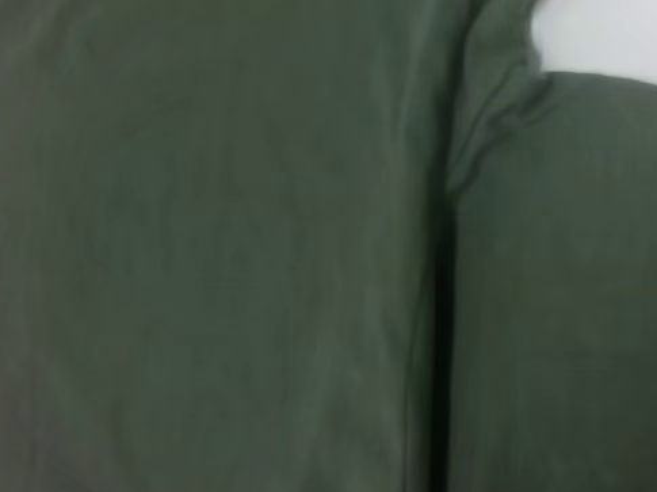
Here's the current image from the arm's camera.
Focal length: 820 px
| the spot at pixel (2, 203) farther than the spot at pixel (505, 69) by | 13 centimeters |
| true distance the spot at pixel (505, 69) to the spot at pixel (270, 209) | 9 centimeters |
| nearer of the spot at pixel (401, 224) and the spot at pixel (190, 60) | the spot at pixel (401, 224) |
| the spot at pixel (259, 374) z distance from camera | 26 centimeters |
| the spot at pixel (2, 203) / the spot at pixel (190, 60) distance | 11 centimeters |
